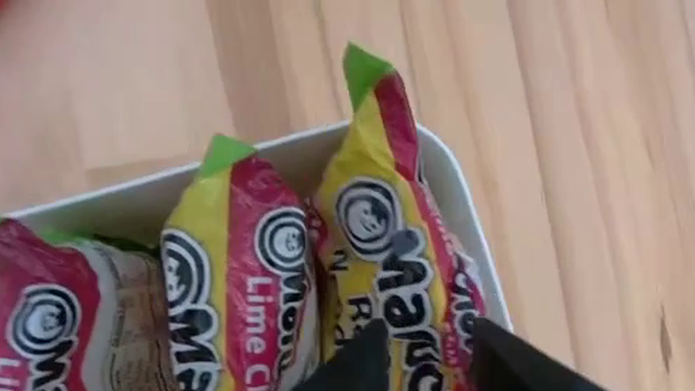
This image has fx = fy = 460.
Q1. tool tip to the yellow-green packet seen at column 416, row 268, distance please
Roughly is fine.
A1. About 2 cm.

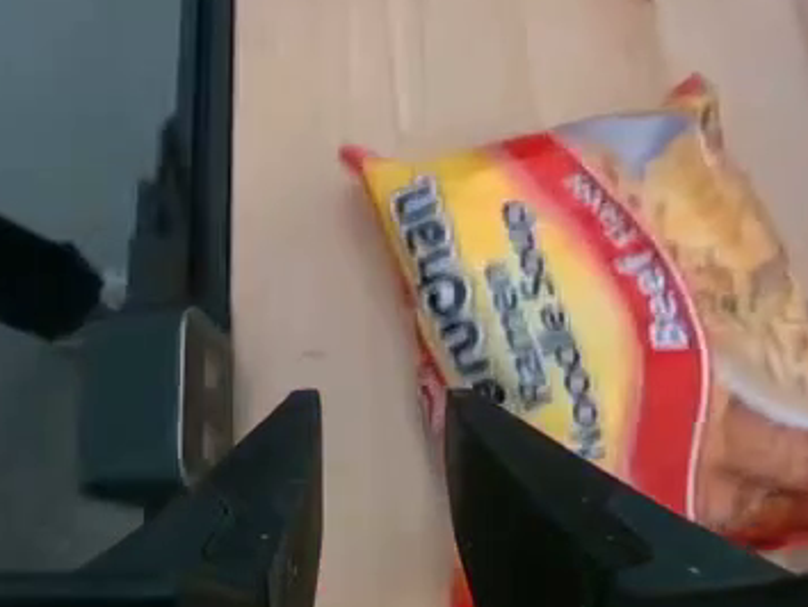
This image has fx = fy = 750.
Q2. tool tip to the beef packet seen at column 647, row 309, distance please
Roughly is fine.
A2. About 10 cm.

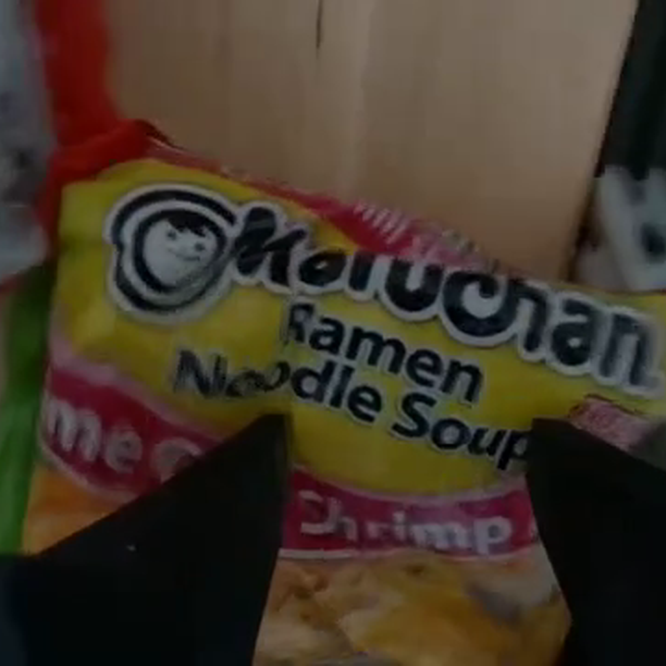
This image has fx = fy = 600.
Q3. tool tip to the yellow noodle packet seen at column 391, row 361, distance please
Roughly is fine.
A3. About 2 cm.

